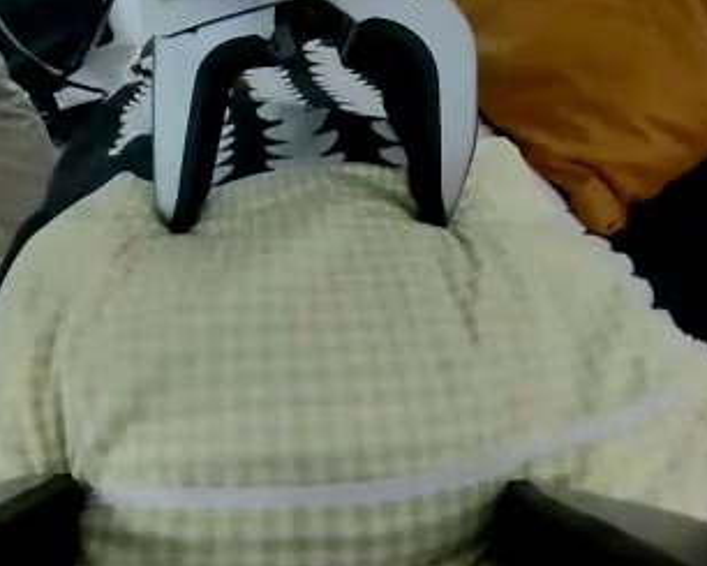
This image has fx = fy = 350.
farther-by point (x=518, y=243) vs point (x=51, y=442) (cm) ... 7.0
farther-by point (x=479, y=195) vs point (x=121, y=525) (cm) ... 9.2
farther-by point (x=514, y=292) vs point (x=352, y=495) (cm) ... 5.6
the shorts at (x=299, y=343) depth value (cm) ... 9.3
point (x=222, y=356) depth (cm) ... 8.7
